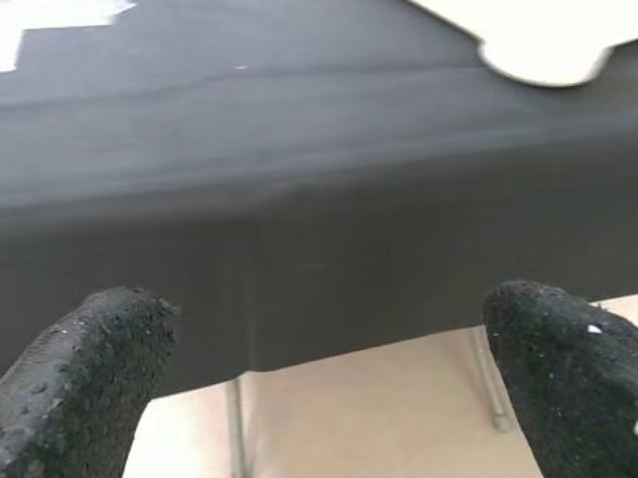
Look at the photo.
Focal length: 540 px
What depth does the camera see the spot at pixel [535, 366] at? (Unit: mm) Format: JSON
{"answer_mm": 84}

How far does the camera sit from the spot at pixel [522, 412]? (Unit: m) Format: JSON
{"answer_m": 0.089}

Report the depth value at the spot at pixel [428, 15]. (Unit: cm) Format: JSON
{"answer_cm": 29.5}

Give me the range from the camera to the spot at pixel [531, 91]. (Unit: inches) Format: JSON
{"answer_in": 9.7}

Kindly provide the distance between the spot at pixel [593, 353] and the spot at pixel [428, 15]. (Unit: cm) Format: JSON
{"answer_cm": 26.3}

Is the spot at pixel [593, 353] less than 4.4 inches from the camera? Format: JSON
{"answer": true}

